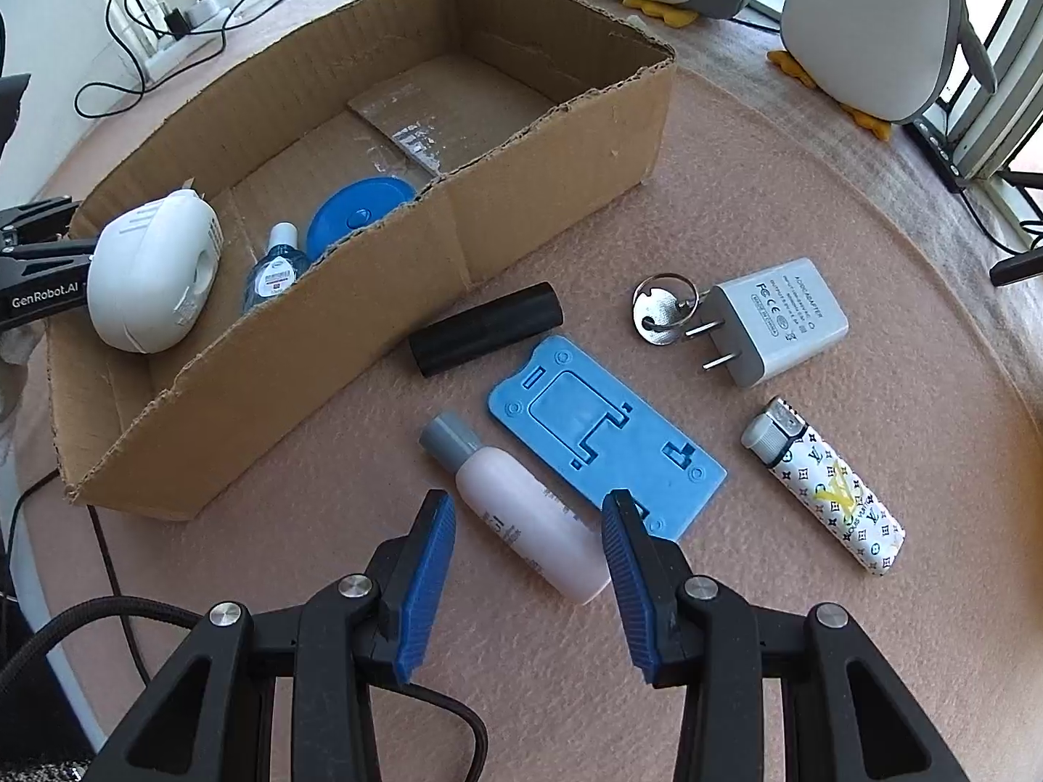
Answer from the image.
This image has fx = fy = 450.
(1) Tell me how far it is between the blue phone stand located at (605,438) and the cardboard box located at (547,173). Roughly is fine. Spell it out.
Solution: Nine centimetres
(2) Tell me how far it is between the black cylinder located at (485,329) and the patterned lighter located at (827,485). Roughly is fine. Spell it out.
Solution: Thirteen centimetres
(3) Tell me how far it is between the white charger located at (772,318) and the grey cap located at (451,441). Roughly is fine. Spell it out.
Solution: Eleven centimetres
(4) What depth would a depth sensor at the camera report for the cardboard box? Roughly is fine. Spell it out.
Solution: Thirteen centimetres
